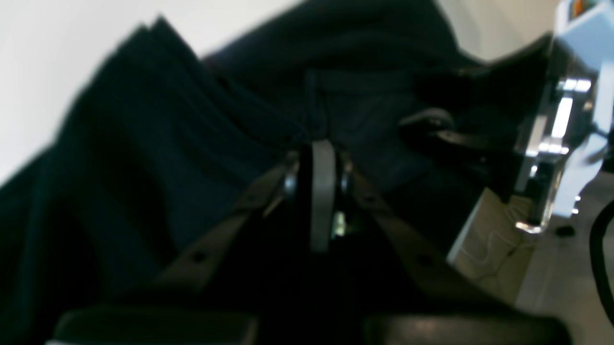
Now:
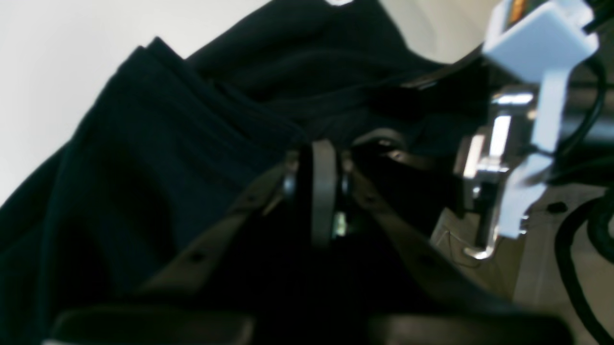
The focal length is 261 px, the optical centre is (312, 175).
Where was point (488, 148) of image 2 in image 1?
[550, 129]
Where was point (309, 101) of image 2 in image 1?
[361, 77]
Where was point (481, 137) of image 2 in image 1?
[544, 118]
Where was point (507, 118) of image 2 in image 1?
[570, 102]
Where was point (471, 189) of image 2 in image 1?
[530, 167]
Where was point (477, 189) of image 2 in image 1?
[535, 167]
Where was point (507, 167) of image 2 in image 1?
[568, 148]
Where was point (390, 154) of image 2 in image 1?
[440, 133]
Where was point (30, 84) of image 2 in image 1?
[111, 25]
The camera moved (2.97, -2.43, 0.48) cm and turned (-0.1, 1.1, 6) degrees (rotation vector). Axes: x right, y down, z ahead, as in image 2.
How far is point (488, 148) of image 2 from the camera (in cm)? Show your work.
In image 1: (550, 129)
Lens distortion: small
Without the rotation = (550, 129) rotated by (0.1, -1.1, -6) degrees = (535, 105)
Disparity in x = 535 - 488 = 47 px
Pixels from centre = 535 - 312 = 223 px
Depth = (focal length * move right - pixels from centre * move ahead) / disparity = (261 * 2.97 - 223 * 0.48) / 47 = (775.17 - 107.04) / 47 = 668.13 / 47 = 14.2 cm
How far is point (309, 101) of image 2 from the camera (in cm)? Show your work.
In image 1: (361, 77)
Lens distortion: small
Without the rotation = (361, 77) rotated by (0.1, -1.1, -6) degrees = (345, 72)
Disparity in x = 345 - 309 = 36 px
Pixels from centre = 345 - 312 = 33 px
Depth = (focal length * move right - pixels from centre * move ahead) / disparity = (261 * 2.97 - 33 * 0.48) / 36 = (775.17 - 15.84) / 36 = 759.33 / 36 = 21.1 cm
